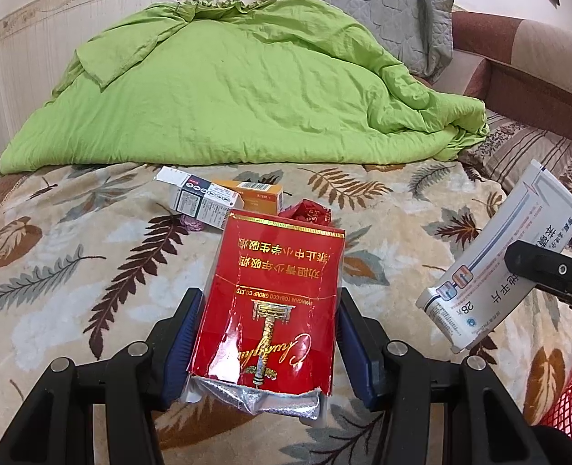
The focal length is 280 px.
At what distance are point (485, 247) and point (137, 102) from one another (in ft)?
1.96

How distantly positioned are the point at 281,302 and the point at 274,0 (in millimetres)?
864

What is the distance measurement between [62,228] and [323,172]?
0.46 metres

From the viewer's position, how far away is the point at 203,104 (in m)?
0.51

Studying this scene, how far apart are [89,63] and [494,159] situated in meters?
1.03

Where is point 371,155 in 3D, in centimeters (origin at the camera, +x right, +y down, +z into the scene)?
(18.0, -15.9, 55.1)

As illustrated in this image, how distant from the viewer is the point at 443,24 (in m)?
0.63

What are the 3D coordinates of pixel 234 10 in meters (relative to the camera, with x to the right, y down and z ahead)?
(-0.140, -0.657, 0.625)

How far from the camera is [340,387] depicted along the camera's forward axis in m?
0.19

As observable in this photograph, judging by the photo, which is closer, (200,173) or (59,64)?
(200,173)

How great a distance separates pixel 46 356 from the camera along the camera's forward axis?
0.531ft

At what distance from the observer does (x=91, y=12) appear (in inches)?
20.46

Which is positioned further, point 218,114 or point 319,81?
point 319,81

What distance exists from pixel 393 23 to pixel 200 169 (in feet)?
2.58

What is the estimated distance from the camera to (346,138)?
0.55 meters

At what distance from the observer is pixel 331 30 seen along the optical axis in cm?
59.7

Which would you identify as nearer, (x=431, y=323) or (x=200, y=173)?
(x=431, y=323)

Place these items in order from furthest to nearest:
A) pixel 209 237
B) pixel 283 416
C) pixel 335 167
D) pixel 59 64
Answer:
pixel 59 64 > pixel 335 167 > pixel 209 237 > pixel 283 416

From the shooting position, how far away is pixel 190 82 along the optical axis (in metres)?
0.50

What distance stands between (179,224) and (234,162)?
0.21 metres

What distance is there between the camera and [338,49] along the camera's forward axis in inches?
24.65

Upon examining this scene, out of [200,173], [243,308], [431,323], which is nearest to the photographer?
[243,308]

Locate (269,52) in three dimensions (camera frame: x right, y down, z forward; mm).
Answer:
(-35, -451, 596)
